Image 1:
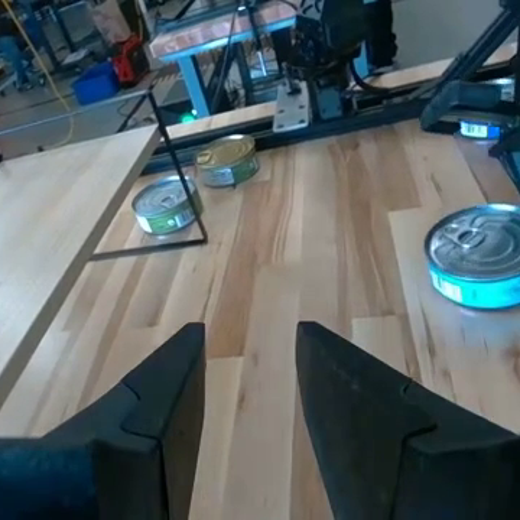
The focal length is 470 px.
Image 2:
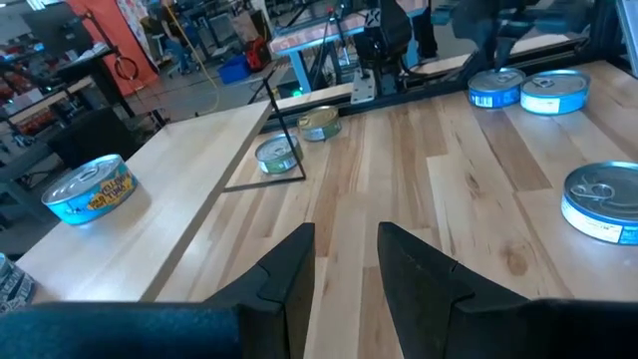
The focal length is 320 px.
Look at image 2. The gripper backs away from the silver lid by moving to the right.
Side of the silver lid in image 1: right.
